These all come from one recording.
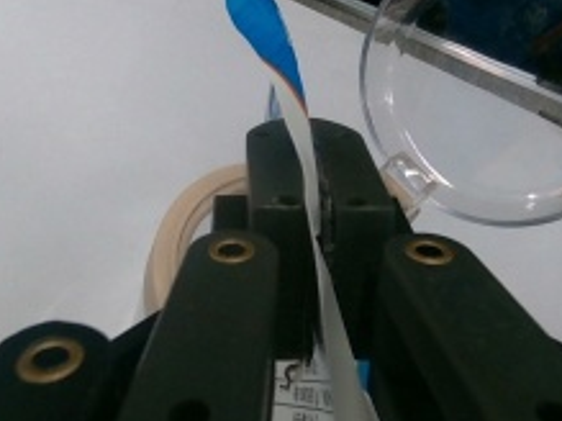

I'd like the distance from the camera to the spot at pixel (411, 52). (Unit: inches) 6.6
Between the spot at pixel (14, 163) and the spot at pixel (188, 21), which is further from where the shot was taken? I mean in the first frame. spot at pixel (188, 21)
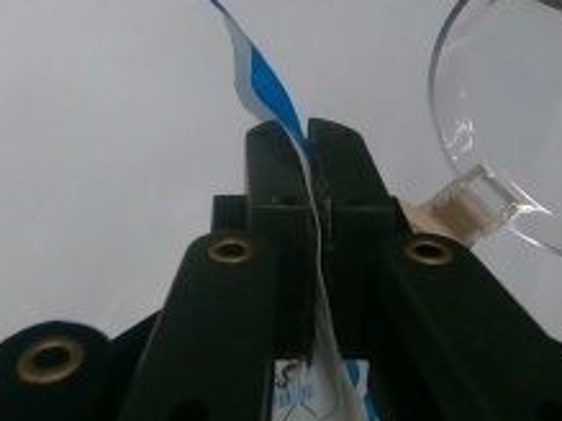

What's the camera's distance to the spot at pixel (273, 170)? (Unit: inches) 3.9
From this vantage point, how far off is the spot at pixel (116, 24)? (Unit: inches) 11.1
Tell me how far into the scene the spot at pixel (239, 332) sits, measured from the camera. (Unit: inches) 2.5
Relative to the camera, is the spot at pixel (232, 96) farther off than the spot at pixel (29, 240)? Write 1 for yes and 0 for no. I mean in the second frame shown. 1
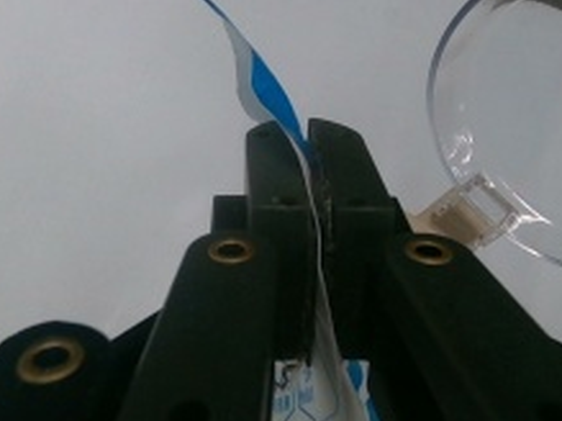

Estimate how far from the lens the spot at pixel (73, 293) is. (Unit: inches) 9.2
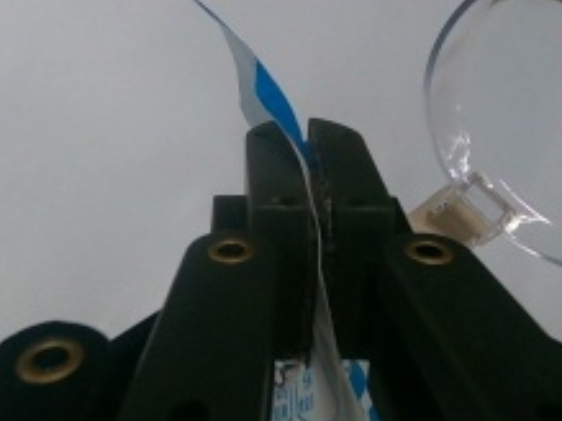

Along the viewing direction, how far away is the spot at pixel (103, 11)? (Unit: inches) 11.0
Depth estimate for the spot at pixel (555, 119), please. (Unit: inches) 12.4
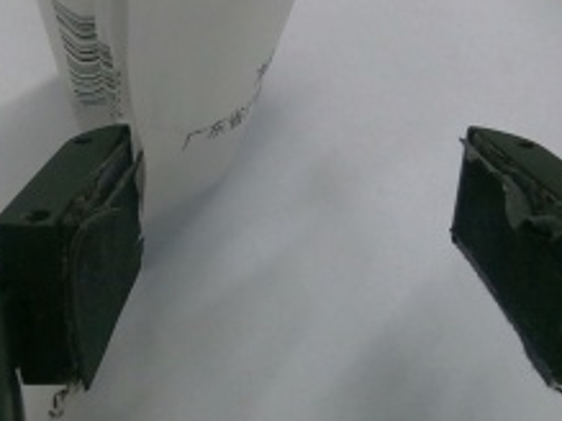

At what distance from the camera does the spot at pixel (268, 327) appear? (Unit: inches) 4.7
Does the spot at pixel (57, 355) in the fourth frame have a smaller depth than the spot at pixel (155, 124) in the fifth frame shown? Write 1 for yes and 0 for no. 1
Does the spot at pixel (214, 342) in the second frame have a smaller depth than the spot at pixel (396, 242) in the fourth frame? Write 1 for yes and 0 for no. 1
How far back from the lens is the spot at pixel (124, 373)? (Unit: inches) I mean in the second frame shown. 2.6
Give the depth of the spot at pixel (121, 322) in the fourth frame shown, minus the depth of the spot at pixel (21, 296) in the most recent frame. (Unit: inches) 6.3
